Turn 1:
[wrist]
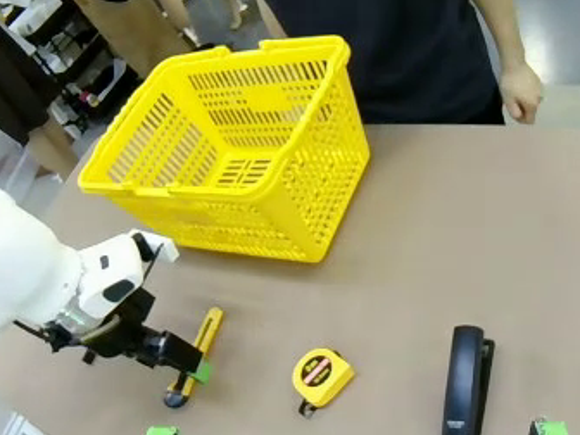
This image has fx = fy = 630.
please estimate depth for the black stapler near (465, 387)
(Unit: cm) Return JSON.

{"value_cm": 55.5}

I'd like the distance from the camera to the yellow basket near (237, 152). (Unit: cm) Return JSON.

{"value_cm": 101.9}

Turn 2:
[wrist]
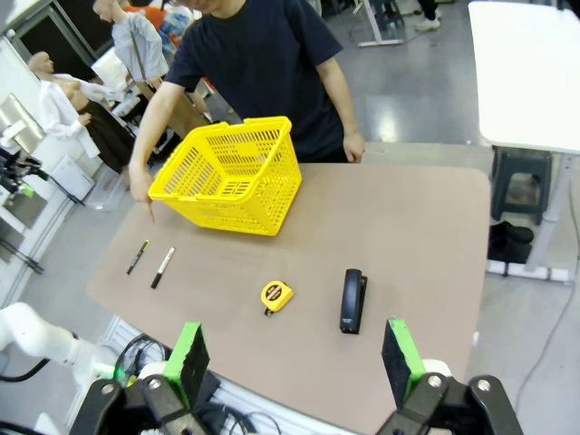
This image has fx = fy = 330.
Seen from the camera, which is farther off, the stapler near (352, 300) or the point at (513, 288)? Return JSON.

{"value": "point at (513, 288)"}

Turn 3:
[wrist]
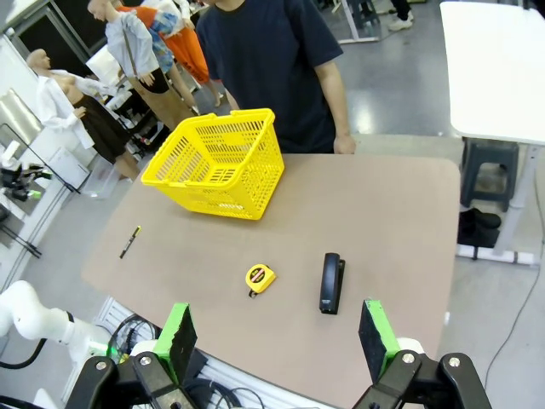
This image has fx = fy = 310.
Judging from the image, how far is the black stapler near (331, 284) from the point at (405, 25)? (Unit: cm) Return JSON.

{"value_cm": 349.0}

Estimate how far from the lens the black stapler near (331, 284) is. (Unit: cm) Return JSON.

{"value_cm": 57.3}

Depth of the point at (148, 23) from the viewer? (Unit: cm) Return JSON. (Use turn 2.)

{"value_cm": 167.7}

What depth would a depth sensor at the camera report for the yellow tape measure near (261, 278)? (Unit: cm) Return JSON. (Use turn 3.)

{"value_cm": 67.7}

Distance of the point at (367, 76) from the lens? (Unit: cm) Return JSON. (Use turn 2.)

{"value_cm": 274.6}

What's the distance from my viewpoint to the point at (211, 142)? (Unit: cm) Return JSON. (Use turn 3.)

{"value_cm": 93.3}

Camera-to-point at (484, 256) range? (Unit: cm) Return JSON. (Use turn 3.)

{"value_cm": 127.6}

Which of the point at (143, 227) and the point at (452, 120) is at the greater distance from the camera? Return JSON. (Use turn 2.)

{"value": "point at (452, 120)"}

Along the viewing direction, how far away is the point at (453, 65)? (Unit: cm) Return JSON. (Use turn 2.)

{"value_cm": 238.4}

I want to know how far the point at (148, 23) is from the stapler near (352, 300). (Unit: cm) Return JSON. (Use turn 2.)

{"value_cm": 207.1}

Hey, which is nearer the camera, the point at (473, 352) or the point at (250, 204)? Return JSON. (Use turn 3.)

{"value": "point at (250, 204)"}

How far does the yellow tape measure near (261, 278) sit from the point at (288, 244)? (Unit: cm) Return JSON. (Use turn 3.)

{"value_cm": 10.3}

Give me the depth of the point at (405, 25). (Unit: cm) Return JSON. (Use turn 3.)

{"value_cm": 283.1}

